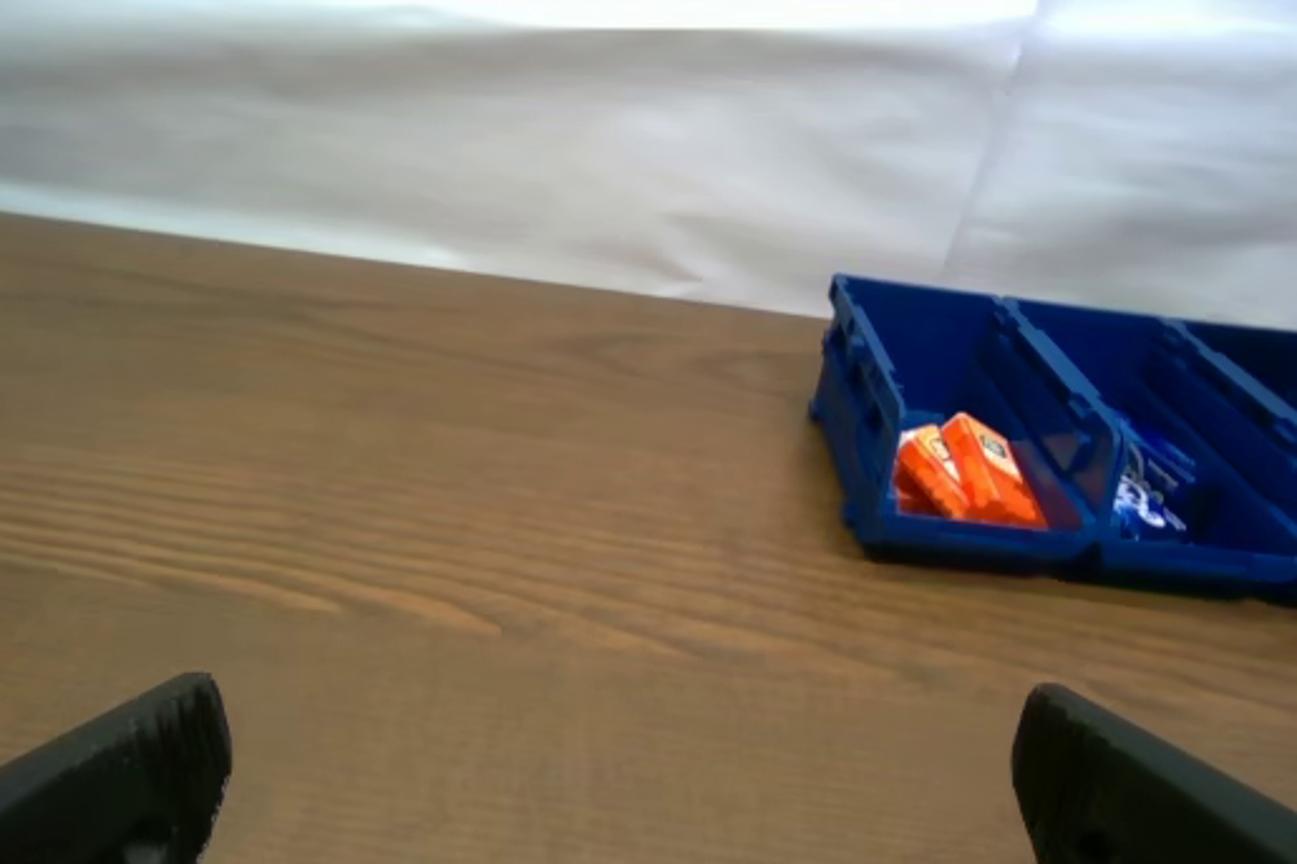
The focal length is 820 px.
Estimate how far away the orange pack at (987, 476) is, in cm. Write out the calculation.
Physical size ≈ 5.6 cm
Opposite edges: (960, 413), (1007, 522)
Size in the image = √((1007 - 960)² + (522 - 413)²) = 119 px
Depth = focal length · physical size / size in the image = 820 · 5.6 / 119 = 38.6 cm
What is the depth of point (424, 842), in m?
0.248
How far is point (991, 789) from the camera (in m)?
0.284
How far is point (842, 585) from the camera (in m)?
0.366
